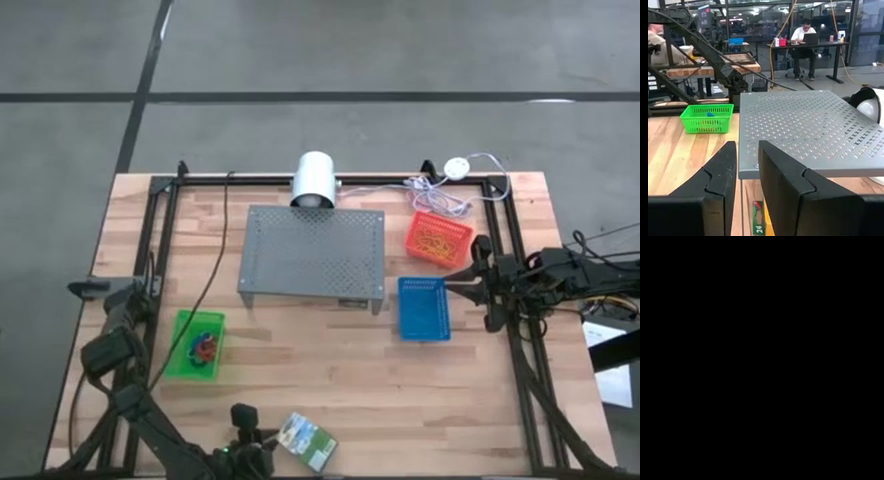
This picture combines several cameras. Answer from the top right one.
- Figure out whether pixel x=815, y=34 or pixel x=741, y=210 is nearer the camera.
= pixel x=741, y=210
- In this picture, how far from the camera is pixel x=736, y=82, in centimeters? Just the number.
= 72.4
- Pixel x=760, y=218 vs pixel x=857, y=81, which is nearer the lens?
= pixel x=760, y=218
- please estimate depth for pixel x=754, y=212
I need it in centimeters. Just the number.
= 35.3
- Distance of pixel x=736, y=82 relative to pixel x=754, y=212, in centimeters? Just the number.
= 47.1
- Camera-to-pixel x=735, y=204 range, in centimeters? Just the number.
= 36.9
